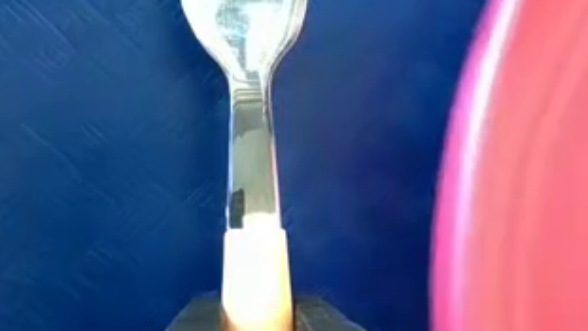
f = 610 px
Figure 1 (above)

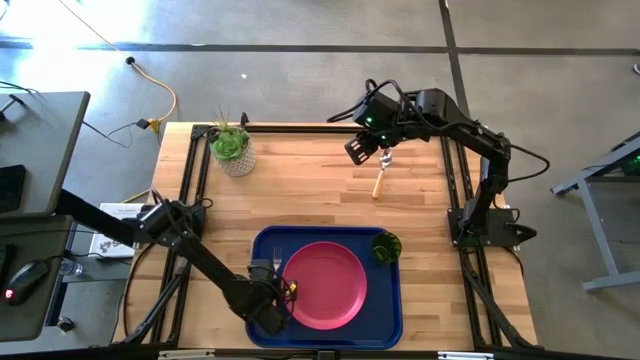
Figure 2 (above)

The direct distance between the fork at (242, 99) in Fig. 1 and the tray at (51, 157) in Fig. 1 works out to 3.8 cm.
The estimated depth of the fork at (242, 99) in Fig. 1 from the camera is 10.5 cm.
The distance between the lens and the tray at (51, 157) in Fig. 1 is 11.0 cm.
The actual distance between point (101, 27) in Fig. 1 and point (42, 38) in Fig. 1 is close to 1.1 cm.
